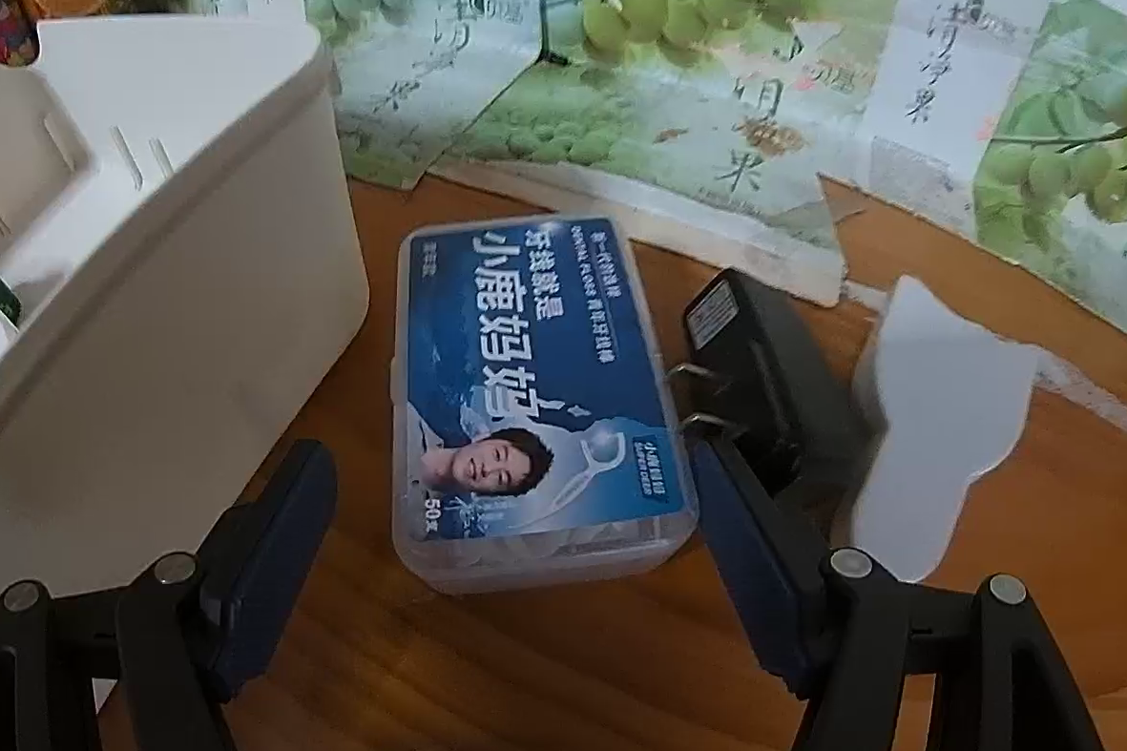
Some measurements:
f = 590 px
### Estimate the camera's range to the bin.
Roughly 10.2cm.

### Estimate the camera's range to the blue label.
Roughly 12.0cm.

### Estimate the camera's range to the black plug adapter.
Roughly 11.8cm.

